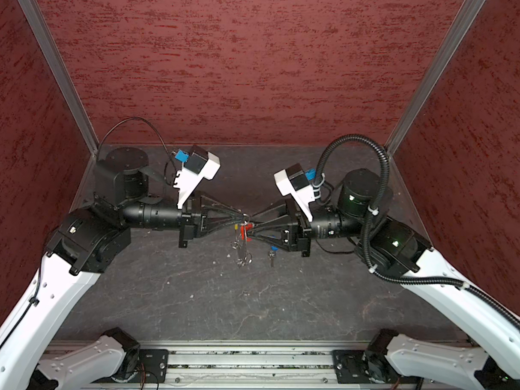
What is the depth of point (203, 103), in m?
1.113
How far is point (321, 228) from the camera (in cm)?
51.4
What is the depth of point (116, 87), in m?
1.061
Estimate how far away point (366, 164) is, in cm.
119.1
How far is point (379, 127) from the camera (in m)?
1.206
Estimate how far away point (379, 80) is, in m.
1.048
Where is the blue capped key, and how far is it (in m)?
(273, 249), 0.951 m
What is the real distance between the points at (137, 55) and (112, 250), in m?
0.738
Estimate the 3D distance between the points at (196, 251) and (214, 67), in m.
0.587
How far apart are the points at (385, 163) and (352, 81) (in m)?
0.750
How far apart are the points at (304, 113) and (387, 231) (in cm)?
72.5
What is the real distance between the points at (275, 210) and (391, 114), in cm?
85.7
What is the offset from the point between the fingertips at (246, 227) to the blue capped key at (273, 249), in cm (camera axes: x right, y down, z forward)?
10.6, 13.5, 40.7
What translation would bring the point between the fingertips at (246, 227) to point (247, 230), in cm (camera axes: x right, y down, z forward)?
0.1, 0.4, -1.3
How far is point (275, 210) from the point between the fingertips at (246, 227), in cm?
5.7
